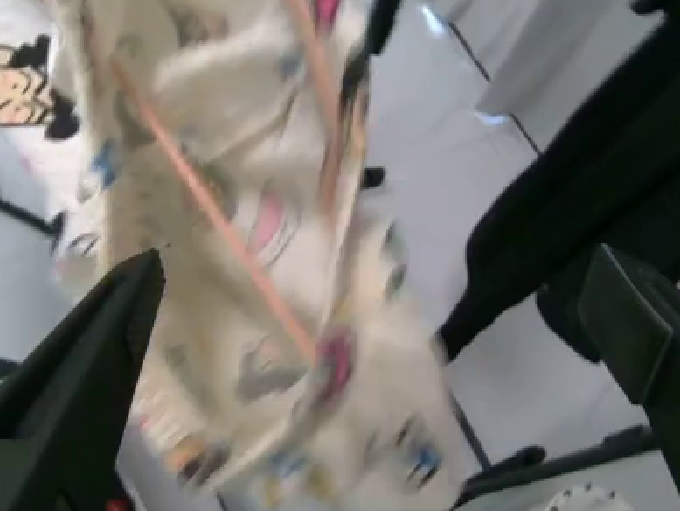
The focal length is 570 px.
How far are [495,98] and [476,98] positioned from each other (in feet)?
0.20

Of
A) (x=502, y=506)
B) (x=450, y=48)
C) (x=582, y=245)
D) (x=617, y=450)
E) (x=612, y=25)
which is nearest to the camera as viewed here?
(x=582, y=245)

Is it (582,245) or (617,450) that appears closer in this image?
(582,245)

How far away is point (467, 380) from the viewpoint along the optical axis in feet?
3.97

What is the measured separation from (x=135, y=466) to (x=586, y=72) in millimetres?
1314

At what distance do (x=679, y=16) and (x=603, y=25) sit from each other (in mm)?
839

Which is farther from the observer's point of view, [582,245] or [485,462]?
[485,462]

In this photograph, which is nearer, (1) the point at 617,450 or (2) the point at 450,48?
(1) the point at 617,450

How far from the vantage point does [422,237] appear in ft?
4.46

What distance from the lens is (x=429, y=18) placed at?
1.73m

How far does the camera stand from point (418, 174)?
1446mm

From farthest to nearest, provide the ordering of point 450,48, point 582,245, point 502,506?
point 450,48
point 502,506
point 582,245

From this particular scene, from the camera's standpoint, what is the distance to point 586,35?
137.1 centimetres

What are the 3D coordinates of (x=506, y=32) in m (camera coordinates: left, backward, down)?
(-0.453, -1.575, -0.610)

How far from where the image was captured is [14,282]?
1.05 metres

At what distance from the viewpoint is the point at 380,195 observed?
54.70 inches

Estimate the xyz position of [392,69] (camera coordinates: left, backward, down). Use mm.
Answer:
(-143, -1594, -516)

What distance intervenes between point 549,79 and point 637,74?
960 mm

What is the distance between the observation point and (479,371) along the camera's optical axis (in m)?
1.23

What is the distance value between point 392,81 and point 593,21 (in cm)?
51.0

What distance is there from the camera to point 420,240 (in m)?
1.35

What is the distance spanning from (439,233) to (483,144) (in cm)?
33.6

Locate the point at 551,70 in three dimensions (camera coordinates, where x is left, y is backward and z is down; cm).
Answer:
(-54.1, -147.3, -47.2)
